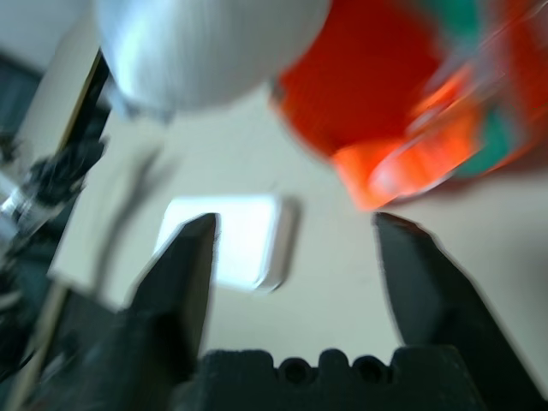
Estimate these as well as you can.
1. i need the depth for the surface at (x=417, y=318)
9.1 centimetres
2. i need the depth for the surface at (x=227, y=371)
6.0 centimetres
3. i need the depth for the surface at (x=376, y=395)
5.7 centimetres
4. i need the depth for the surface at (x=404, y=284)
10.1 centimetres
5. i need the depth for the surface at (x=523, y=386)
6.3 centimetres
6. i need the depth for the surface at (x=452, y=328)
7.8 centimetres
